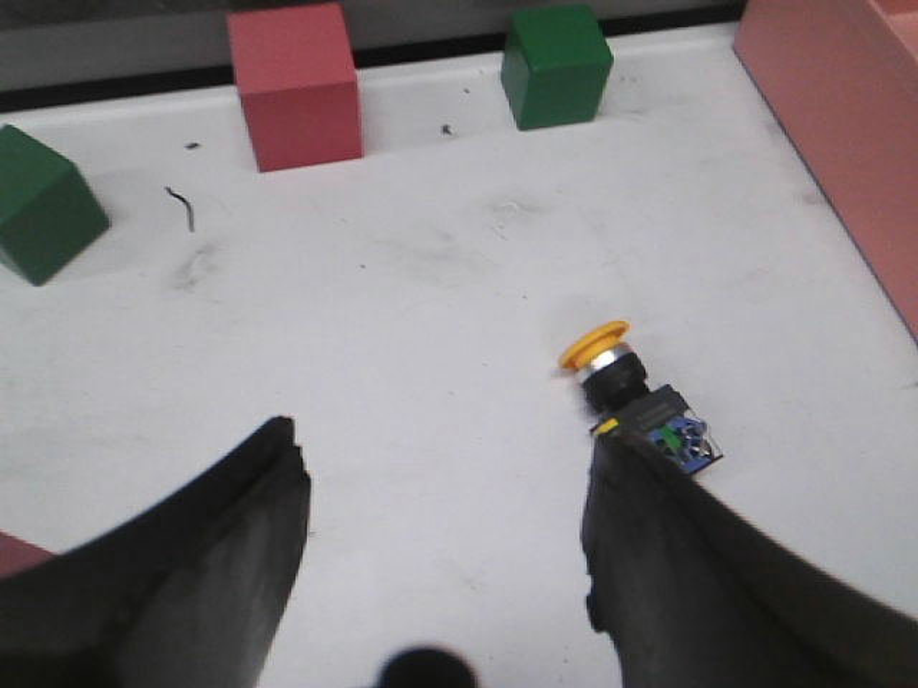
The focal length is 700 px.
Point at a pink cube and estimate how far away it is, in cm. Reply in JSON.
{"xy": [294, 70], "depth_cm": 35.6}
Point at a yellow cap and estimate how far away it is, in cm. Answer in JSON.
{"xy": [607, 336], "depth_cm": 32.5}
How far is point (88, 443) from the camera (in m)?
0.318
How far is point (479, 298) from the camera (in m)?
0.368
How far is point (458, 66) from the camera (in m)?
0.449
